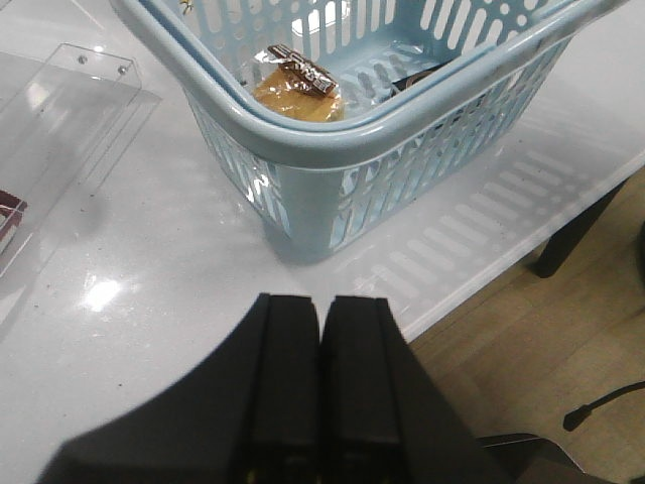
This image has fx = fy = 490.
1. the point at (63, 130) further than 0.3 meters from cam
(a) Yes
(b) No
(a) Yes
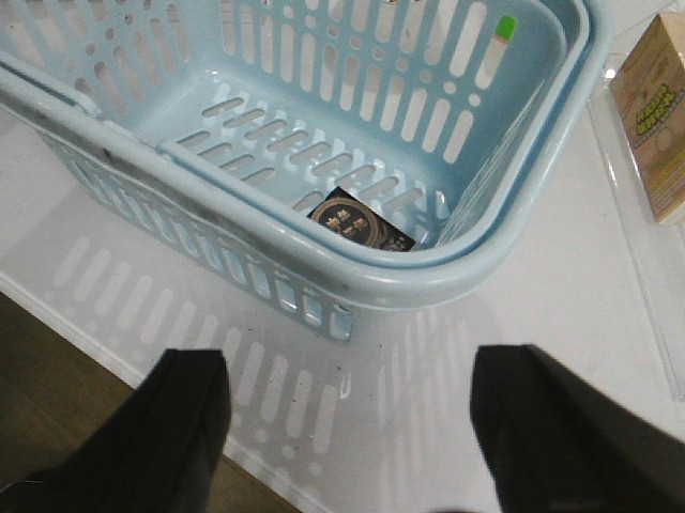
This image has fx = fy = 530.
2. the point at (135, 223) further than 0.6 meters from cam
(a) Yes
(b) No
(b) No
